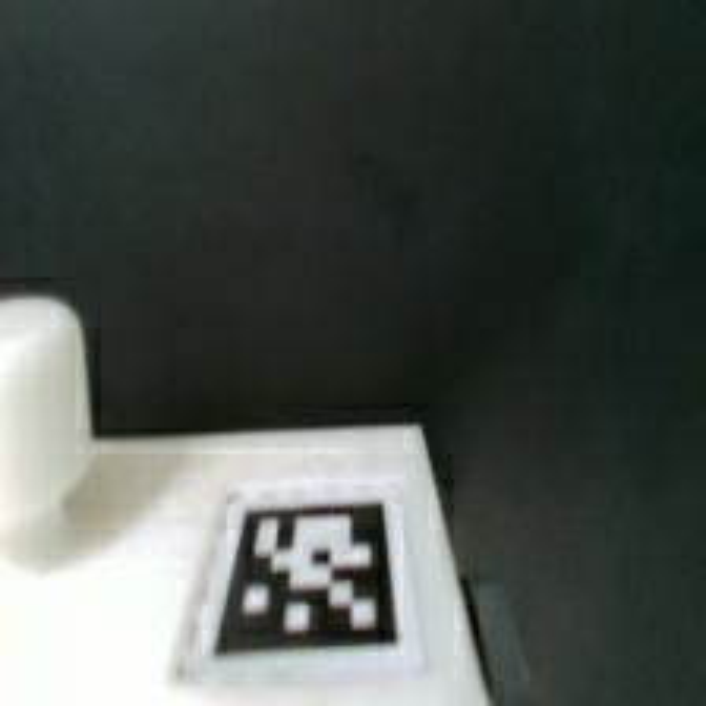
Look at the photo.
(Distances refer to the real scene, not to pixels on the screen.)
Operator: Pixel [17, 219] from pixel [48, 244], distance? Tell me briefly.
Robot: Somewhere around 6 mm.
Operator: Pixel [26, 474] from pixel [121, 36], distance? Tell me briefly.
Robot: Somewhere around 47 mm.
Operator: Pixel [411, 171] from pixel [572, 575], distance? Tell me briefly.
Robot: Somewhere around 58 mm.
